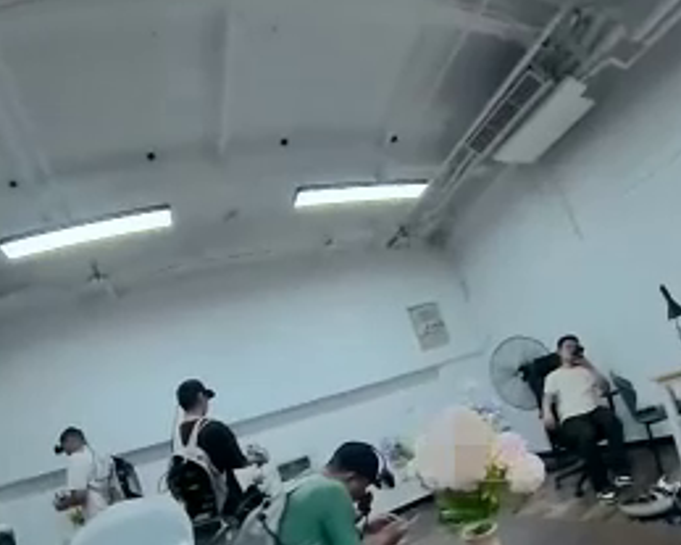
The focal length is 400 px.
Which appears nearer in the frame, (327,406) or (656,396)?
(656,396)

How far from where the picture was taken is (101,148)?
8.466 feet

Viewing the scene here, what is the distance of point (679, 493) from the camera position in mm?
1443

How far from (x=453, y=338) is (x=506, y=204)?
5.168ft

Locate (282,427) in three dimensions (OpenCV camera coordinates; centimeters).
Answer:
(-54.4, 142.9, 347.3)

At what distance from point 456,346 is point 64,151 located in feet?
13.499

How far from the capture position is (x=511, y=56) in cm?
305.3

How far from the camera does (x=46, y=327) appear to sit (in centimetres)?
319.1

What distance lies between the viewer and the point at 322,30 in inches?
97.41

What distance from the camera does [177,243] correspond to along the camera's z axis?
3590 millimetres

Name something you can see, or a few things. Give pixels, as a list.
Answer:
- container (127, 543)

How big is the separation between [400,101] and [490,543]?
3.339 metres

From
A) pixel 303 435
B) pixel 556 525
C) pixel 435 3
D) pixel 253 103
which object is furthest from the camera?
pixel 303 435

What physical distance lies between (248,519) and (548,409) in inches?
96.68

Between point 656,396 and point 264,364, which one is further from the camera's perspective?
point 264,364

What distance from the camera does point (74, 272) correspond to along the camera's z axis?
10.472 feet

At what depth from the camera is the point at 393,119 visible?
3.398 metres

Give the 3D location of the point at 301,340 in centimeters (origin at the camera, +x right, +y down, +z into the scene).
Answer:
(-39.1, 66.8, 387.6)
